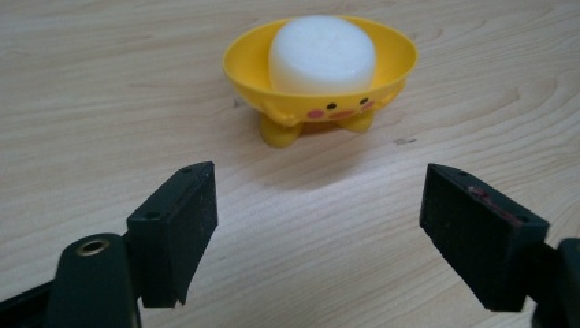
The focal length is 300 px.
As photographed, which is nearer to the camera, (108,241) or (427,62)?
(108,241)

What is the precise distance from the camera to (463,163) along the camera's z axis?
220 millimetres

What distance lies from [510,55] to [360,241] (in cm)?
27.3

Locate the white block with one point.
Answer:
(322, 55)

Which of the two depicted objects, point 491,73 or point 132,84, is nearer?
point 132,84

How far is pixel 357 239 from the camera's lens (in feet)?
0.589

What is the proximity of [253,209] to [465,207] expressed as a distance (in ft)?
0.414

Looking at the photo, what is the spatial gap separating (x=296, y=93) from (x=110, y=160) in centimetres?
12.6

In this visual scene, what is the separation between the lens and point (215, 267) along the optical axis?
16.3cm

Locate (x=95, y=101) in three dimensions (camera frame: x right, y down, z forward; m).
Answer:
(-0.140, -0.045, 0.213)

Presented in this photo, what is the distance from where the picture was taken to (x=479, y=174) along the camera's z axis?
0.216 m

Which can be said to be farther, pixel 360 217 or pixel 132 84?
pixel 132 84

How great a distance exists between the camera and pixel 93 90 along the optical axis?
218 millimetres

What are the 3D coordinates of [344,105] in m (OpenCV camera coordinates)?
(0.032, -0.033, 0.171)

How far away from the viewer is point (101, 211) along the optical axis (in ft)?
0.563

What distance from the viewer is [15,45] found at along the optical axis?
23.4 cm

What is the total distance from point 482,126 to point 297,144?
0.157m

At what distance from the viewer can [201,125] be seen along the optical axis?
21.2 cm

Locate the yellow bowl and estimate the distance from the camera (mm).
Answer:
(390, 62), 209 mm
